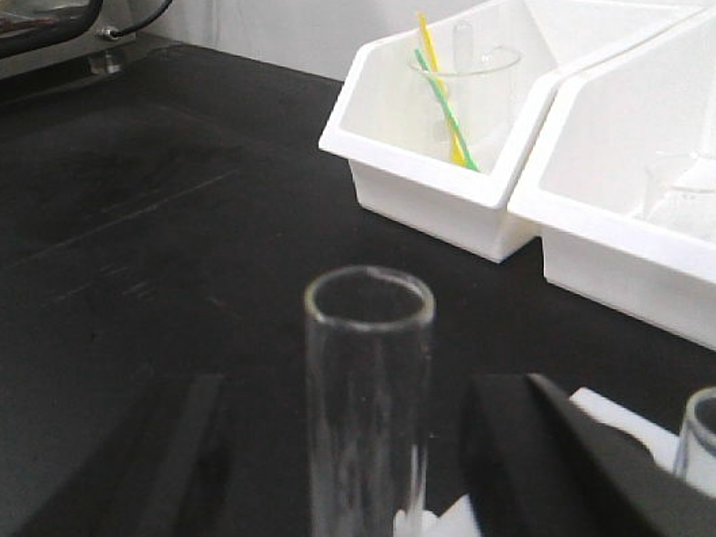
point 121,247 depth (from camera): 0.485 metres
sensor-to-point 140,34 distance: 1.053 metres
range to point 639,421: 0.310 metres
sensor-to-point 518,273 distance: 0.417 metres
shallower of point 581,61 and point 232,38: Point 581,61
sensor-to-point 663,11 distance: 0.489 metres
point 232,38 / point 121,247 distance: 0.519 metres
